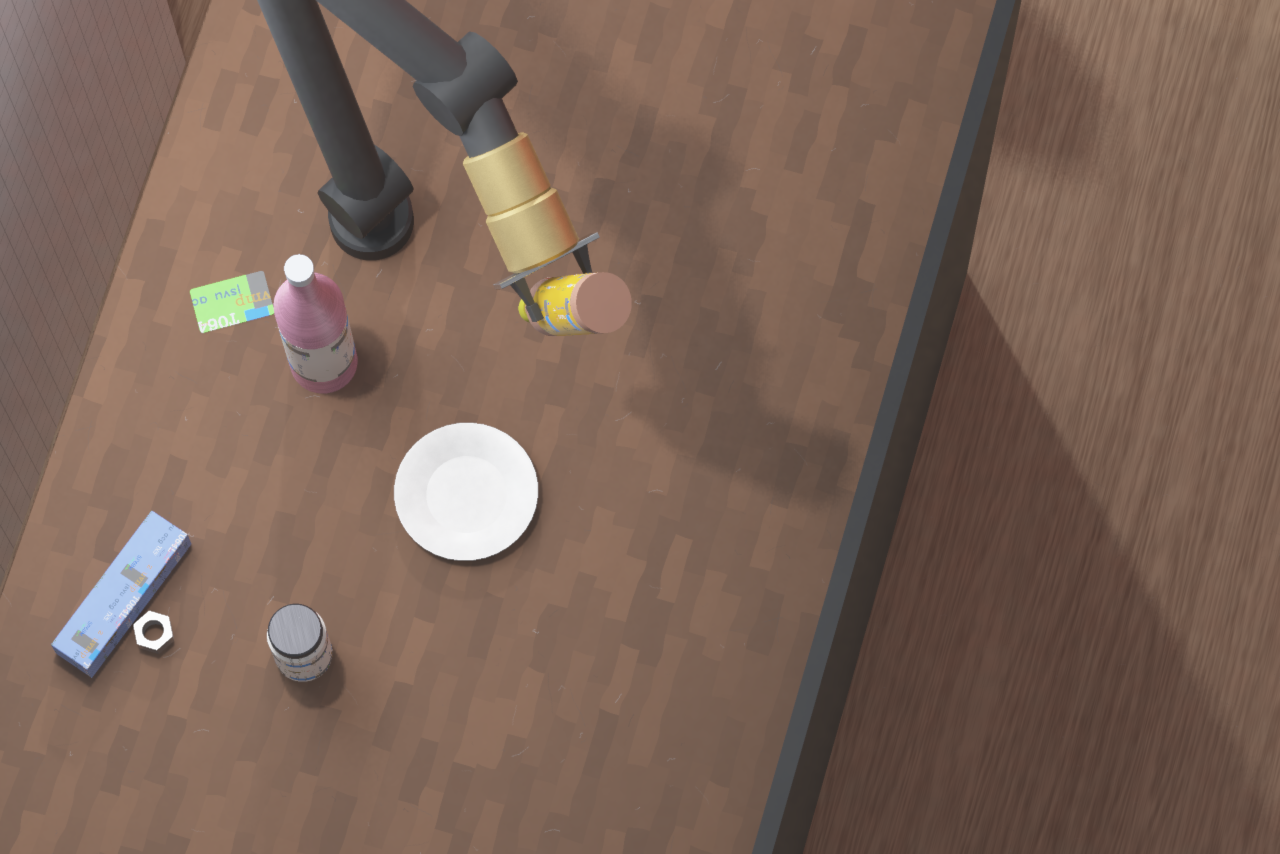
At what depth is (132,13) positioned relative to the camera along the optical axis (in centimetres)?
514.2

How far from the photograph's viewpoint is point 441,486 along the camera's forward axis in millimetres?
4336

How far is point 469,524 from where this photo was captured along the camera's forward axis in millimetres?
4322

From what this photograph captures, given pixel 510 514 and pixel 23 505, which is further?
pixel 23 505

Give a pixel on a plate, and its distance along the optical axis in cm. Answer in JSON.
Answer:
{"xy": [466, 491], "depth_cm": 433.4}

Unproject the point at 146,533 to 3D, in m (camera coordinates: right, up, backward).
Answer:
(-0.541, -0.117, -4.287)

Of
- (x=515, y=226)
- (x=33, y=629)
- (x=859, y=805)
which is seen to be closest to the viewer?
(x=515, y=226)

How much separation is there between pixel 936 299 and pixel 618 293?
59.5 centimetres

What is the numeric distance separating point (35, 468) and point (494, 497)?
3.803 ft

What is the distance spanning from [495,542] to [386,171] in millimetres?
427

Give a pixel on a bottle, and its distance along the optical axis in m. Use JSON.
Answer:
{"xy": [580, 304], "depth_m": 3.932}

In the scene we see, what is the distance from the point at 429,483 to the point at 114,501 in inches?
13.79

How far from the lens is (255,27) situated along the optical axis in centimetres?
451.5

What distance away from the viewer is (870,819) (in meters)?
5.160

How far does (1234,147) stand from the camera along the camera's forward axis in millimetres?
5451

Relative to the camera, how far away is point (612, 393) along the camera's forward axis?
4.372 meters

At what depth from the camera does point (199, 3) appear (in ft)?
18.157

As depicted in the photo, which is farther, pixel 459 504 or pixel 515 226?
pixel 459 504

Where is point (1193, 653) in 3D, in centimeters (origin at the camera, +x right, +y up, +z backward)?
(74.0, -30.3, -522.6)
